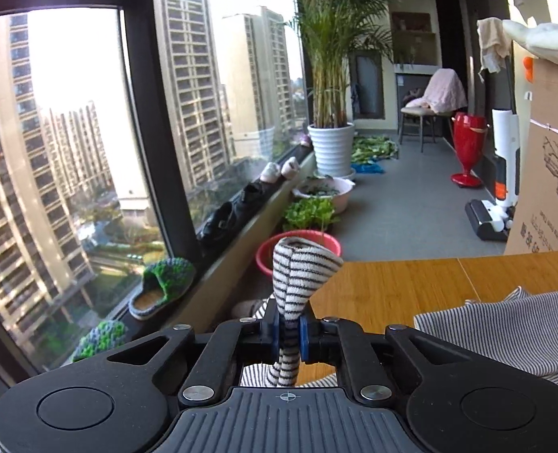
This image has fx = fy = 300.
<question>Find the white ribbed pot. Give the pixel, then the depth in inches.</question>
<answer>(332, 145), 76.2 inches</answer>
<question>Point to a wooden table, then give the depth in inches.</question>
<answer>(407, 285), 14.9 inches</answer>
<question>Point to the tall palm, then give the depth in inches.</question>
<answer>(334, 40), 66.4 inches</answer>
<question>how far away is the surface at (492, 284) from the surface at (243, 314)
In inches, please.</question>
<answer>31.7</answer>
<question>For this photo, is the paler basin or the surface at (443, 289) closer to the camera?</question>
<answer>surface at (443, 289)</answer>
